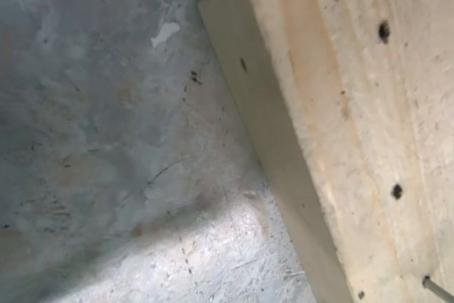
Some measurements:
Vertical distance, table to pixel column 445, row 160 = 0.040 meters
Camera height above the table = 0.121 meters
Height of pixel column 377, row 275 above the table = 0.039 meters
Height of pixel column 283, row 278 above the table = 0.000 meters
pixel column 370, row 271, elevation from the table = 0.039 meters
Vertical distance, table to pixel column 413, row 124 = 0.040 meters
